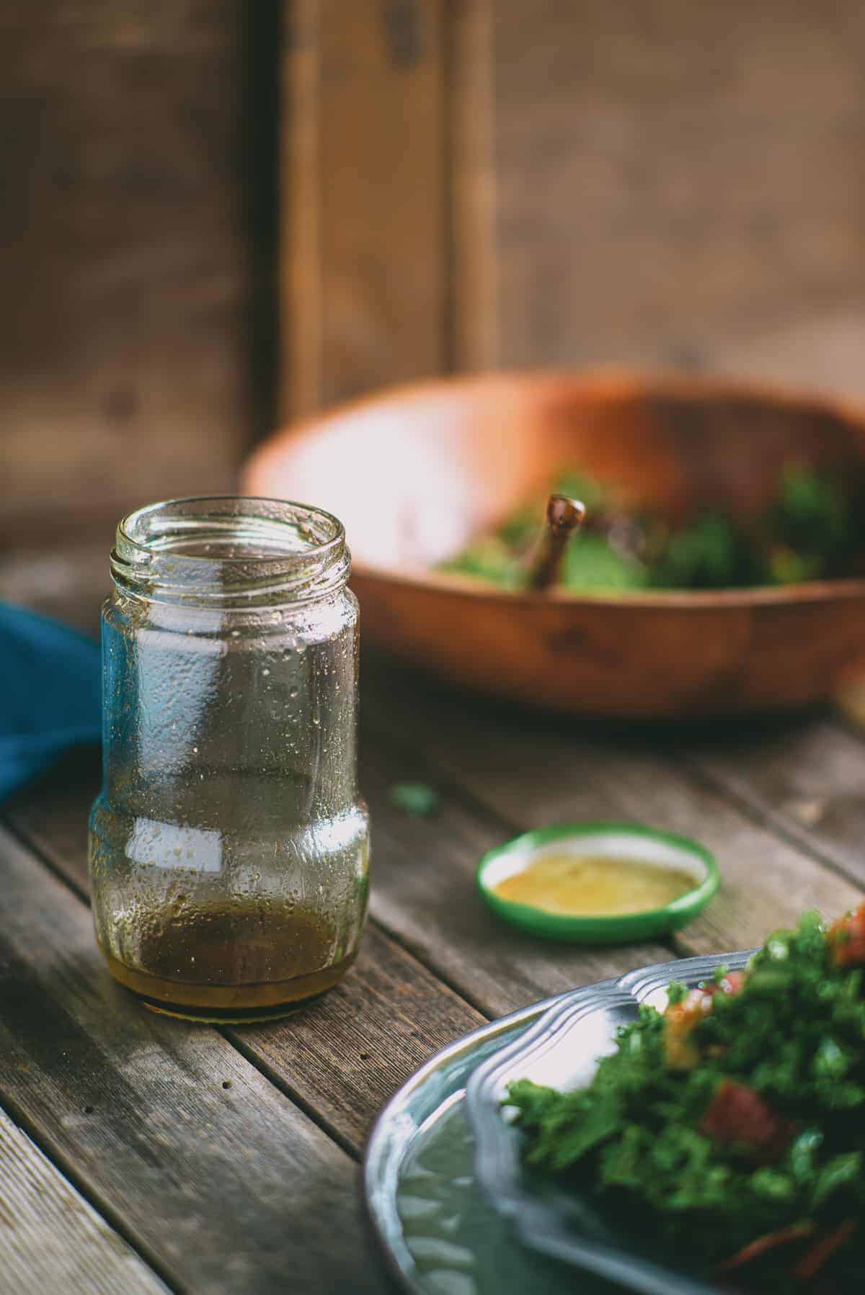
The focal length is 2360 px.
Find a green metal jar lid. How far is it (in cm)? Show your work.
Pixel: (600, 848)
Endpoints: (477, 879), (719, 879)
Size in pixels = 719 - 477 = 242 px
Actual size ≈ 6.8 cm
Distance = focal length · actual size / size in pixels = 2360 · 6.8 / 242 = 66.3 cm
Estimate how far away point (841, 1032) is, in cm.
50.6
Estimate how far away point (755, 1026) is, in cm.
51.0
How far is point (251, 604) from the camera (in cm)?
58.1
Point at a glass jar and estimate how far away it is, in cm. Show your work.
Pixel: (230, 762)
Endpoints: (225, 1018), (230, 498)
Size in pixels = √((230 - 225)² + (1018 - 498)²) = 520 px
Actual size ≈ 13.1 cm
Distance = focal length · actual size / size in pixels = 2360 · 13.1 / 520 = 59.5 cm
